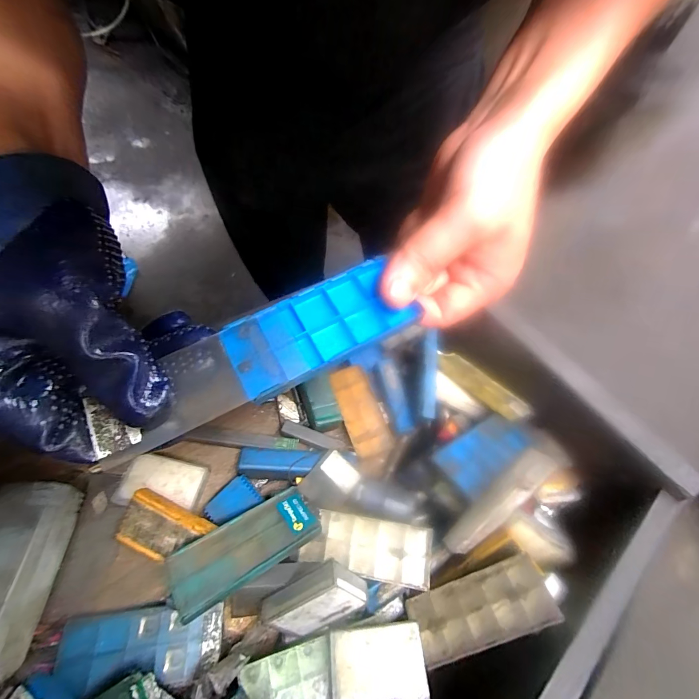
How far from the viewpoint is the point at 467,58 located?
41.1 centimetres

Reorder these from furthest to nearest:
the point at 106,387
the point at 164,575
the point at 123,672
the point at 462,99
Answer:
the point at 462,99 → the point at 164,575 → the point at 123,672 → the point at 106,387

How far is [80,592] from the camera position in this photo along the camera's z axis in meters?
0.243

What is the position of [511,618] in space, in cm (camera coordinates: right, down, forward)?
(10.6, 17.6, 22.9)

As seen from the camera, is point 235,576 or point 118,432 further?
point 235,576

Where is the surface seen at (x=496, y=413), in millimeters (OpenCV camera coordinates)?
(136, 59, 326)

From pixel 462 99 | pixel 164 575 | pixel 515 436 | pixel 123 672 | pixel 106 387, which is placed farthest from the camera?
pixel 462 99

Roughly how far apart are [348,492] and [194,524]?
0.382 ft

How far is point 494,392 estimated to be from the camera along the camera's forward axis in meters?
0.341

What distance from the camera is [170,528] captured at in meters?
0.256

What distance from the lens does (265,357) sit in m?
0.180

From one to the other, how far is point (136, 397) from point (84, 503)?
19.0cm

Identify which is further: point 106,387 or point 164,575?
point 164,575

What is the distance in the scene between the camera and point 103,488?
0.286 meters

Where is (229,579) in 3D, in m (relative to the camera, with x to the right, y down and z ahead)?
(-0.078, 0.149, 0.227)

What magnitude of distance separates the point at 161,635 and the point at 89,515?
0.103 m

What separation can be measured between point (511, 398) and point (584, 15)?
0.277 m

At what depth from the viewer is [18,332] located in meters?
0.136

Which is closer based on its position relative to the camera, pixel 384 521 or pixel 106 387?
pixel 106 387

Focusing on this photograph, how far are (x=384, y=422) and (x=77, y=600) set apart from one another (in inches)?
10.15

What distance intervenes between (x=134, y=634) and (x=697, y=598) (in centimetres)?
118.2

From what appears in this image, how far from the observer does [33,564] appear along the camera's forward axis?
0.228 m

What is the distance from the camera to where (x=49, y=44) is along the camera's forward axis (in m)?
0.228
